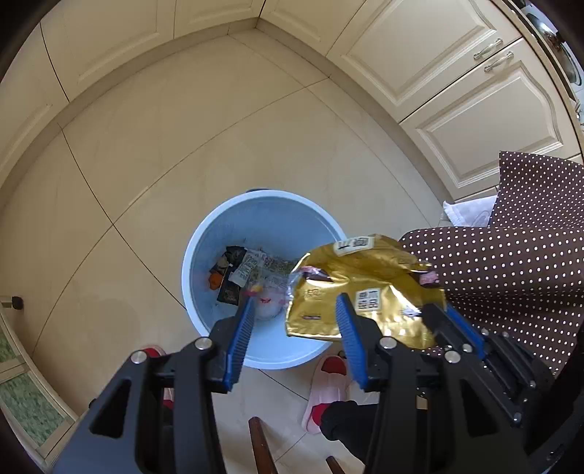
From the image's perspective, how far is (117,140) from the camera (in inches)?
17.87

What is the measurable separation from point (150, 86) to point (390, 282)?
2.840 feet

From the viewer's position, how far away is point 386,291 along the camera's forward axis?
0.497 ft

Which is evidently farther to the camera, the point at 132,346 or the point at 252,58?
the point at 252,58

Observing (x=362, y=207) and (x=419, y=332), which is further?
(x=362, y=207)

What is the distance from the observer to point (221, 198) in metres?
0.55

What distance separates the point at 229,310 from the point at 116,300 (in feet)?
0.97

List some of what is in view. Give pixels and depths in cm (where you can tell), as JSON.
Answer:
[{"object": "litter", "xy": [245, 273], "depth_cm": 51.0}, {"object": "tiled floor", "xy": [146, 164], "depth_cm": 48.4}, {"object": "small dark fitting", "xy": [16, 302]}]

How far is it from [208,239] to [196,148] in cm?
37.7

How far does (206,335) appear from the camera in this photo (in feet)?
0.82

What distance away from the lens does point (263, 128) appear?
0.62m

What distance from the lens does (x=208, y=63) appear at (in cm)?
59.1

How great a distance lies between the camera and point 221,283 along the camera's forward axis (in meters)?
0.50

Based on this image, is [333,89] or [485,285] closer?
[485,285]

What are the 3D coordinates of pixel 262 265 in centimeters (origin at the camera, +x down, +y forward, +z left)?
(5.0, 51.7, 7.2)

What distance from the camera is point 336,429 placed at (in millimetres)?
345

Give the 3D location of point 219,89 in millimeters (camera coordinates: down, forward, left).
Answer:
(-518, 591, 249)

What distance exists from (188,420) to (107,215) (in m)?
0.61
